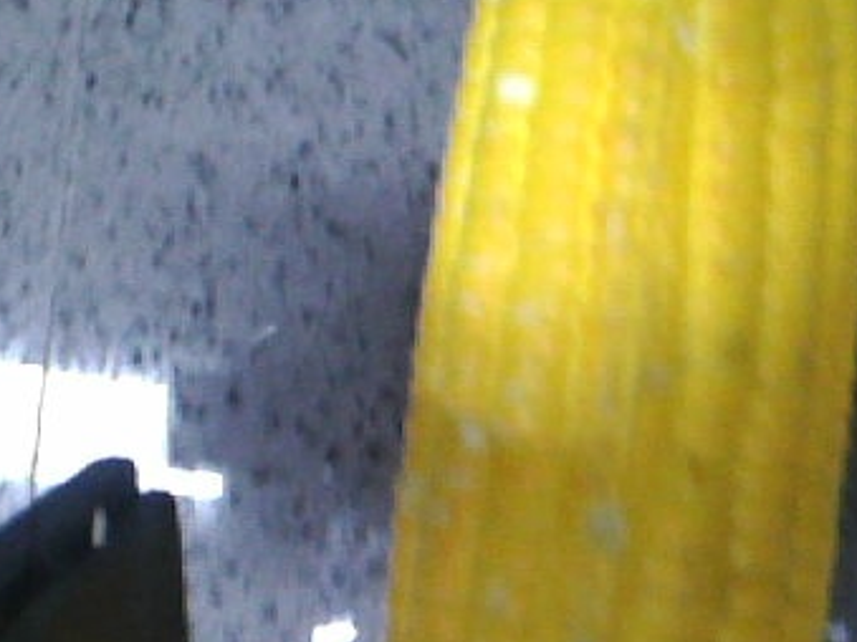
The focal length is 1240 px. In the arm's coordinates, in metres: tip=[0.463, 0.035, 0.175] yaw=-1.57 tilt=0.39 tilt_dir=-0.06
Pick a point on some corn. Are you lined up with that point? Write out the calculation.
Corn: at (630, 403)
Spot straight below the gripper: (587, 518)
Error right in the picture ≈ 0.005 m
Error up in the picture ≈ 0.011 m
Picture right, in the arm's axes = (cos(yaw), sin(yaw)) = (cos(-1.57), sin(-1.57)) = (0.001, -1.000)
Picture up, in the arm's axes = (-sin(yaw), cos(yaw)) = (1.000, 0.001)
Move = error right · picture right + error up · picture up = 0.005 · (0.001, -1.000) + 0.011 · (1.000, 0.001) = (0.011, -0.005) m
Goal = tip + move = (0.463, 0.035) + (0.011, -0.005) = (0.474, 0.030) m
Length of the move = √(0.011² + (-0.005)²) = 0.012 m
Lined up (within 0.02 m)? 0.012 < 0.02, so yes
